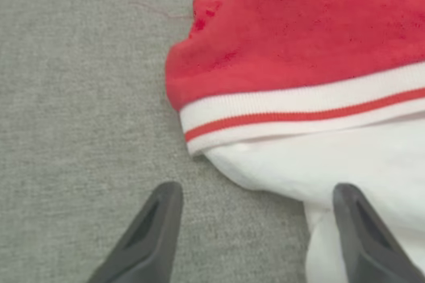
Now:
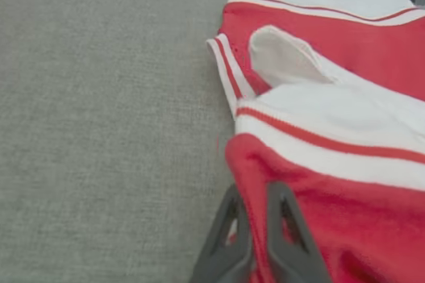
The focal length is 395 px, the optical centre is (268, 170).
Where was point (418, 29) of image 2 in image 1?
out of view
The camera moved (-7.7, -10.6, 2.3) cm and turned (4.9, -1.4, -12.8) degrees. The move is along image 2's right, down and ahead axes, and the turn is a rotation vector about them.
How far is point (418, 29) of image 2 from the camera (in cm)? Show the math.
Same point in image 1: out of view, so can't triangulate
Depth by eye ≈ 27.7 cm
